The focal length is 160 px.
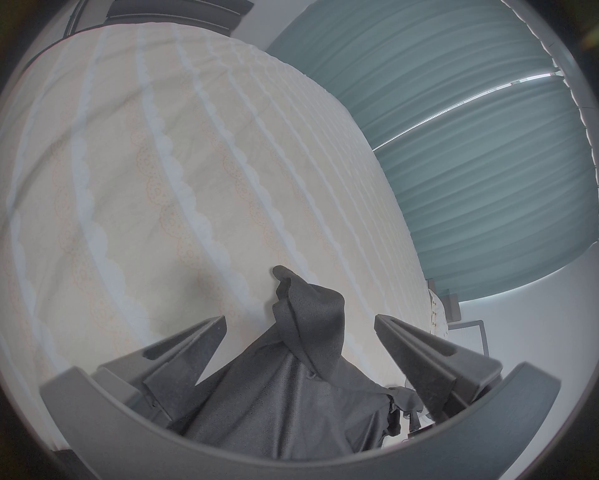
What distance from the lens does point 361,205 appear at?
1.254 feet

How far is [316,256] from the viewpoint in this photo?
8.22 inches

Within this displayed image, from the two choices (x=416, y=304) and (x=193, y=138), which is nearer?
(x=193, y=138)

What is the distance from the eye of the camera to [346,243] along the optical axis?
273 millimetres

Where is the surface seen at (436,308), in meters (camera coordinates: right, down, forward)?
(1.023, 0.508, 0.920)

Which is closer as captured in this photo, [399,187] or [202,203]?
[202,203]

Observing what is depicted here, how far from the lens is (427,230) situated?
3.767 feet

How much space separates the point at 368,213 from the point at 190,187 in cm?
39.6

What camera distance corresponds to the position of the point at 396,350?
62 millimetres

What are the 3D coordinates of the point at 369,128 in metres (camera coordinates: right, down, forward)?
(0.564, -0.889, 1.075)

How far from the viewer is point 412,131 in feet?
2.978

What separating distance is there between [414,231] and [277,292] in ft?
4.876

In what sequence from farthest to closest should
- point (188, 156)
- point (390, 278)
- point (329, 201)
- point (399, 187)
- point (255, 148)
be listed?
point (399, 187) → point (390, 278) → point (329, 201) → point (255, 148) → point (188, 156)

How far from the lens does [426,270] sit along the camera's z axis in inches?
50.74

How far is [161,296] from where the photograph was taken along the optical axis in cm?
8.7

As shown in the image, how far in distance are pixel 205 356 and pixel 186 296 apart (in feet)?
0.168

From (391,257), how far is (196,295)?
0.502 metres

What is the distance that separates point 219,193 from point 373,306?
12.30 inches

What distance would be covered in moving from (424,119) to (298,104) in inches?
45.89

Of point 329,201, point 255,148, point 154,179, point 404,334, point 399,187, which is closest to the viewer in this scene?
point 404,334

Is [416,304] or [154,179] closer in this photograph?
[154,179]

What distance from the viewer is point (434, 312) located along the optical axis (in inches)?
35.23

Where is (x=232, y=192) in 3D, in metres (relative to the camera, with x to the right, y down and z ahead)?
(-0.066, -0.047, 0.149)
